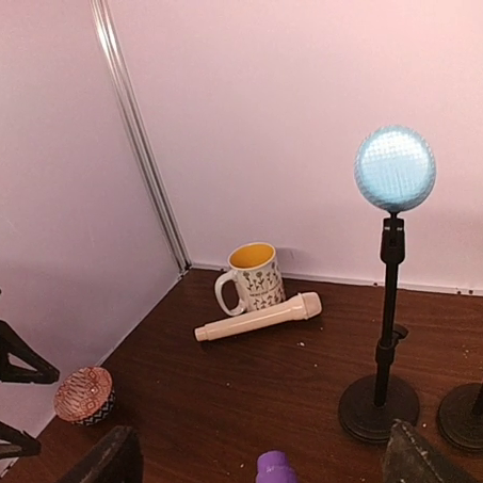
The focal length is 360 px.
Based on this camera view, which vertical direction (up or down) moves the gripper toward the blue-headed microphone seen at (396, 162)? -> up
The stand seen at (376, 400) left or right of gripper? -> right
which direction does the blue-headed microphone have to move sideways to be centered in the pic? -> left
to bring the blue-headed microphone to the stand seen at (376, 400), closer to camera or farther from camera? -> farther
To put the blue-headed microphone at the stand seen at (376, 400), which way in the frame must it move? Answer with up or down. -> down
